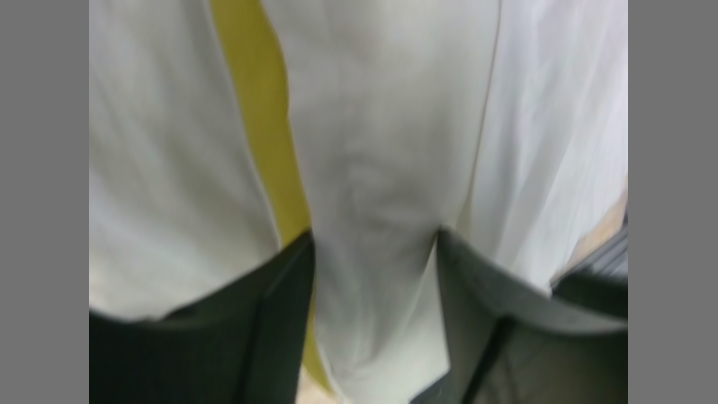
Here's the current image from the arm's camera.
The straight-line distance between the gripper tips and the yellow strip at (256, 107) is 65 mm.
